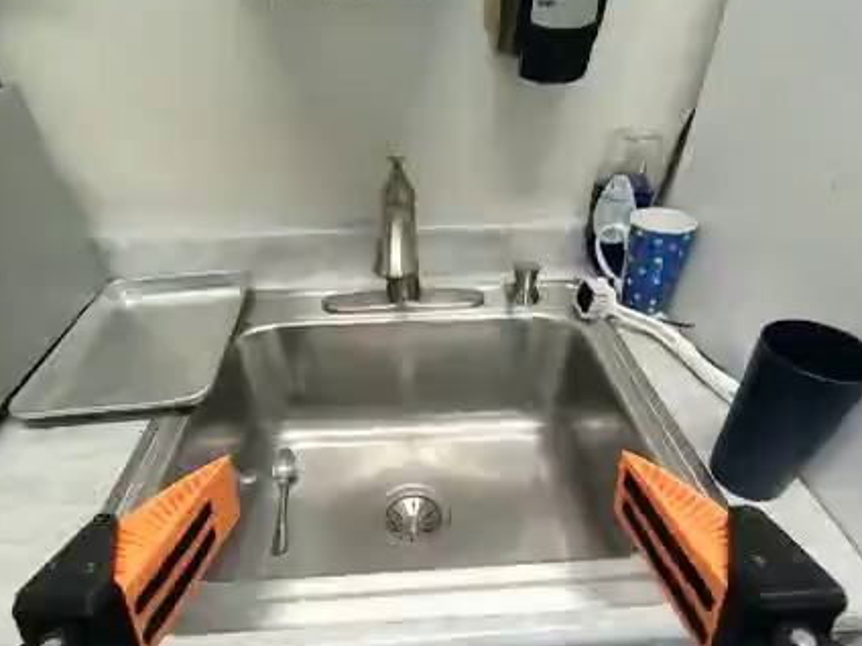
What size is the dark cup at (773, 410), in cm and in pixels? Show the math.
Physical size ≈ 17.6 cm
Edge pixels: (718, 479), (839, 330)
Size in pixels = √((839 − 718)² + (479 − 330)²) = 192 px
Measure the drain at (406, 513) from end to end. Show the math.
Physical size ≈ 8.5 cm
Edge pixels: (385, 513), (442, 513)
Size in pixels = 442 − 385 = 57 px
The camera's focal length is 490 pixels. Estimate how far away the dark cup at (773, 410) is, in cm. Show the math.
Depth = focal length × physical size / size in pixels = 490 × 17.6 / 192 = 44.9 cm
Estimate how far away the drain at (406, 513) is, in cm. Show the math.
Depth = focal length × physical size / size in pixels = 490 × 8.5 / 57 = 73.1 cm
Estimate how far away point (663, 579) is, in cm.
14.7
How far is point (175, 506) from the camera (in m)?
0.14
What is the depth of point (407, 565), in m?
0.66
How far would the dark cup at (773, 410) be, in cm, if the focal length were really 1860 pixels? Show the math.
Depth = focal length × physical size / size in pixels = 1860 × 17.6 / 192 = 170.5 cm
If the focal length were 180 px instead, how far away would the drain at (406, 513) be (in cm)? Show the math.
Depth = focal length × physical size / size in pixels = 180 × 8.5 / 57 = 26.8 cm
